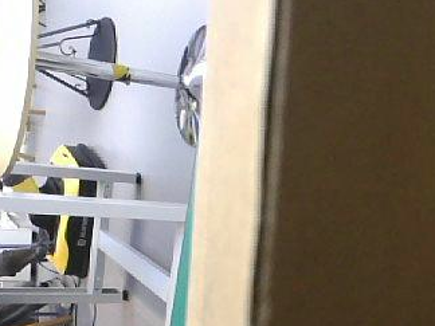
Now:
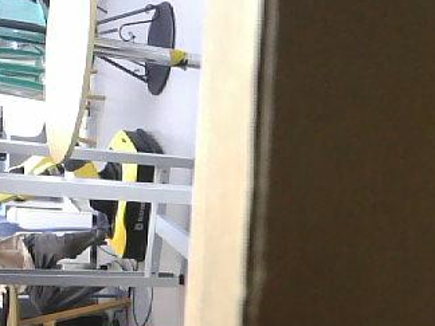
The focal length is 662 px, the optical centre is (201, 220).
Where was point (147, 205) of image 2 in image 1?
[89, 220]
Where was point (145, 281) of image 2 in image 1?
[88, 297]
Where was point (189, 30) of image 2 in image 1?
[131, 45]
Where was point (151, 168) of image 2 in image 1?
[93, 183]
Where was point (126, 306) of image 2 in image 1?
[68, 324]
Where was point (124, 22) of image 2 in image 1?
[64, 36]
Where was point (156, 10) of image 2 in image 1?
[97, 24]
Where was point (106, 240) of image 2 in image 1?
[47, 257]
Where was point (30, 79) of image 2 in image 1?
out of view
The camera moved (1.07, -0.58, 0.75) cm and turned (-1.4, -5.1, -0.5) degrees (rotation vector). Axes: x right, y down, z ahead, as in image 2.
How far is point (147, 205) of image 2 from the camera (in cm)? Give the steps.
In image 1: (89, 220)
Lens distortion: small
With the camera's turn undone = (89, 220) rotated by (1.4, 5.1, 0.5) degrees = (149, 203)
Shift in x = 149 - 147 = 2 px, too small to triangulate
Depth by eye ≈ 267.2 cm
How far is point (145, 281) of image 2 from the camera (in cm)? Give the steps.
In image 1: (88, 297)
Lens distortion: small
With the camera's turn undone = (88, 297) rotated by (1.4, 5.1, 0.5) degrees = (148, 279)
Shift in x = 148 - 145 = 3 px, too small to triangulate
Depth by eye ≈ 258.6 cm
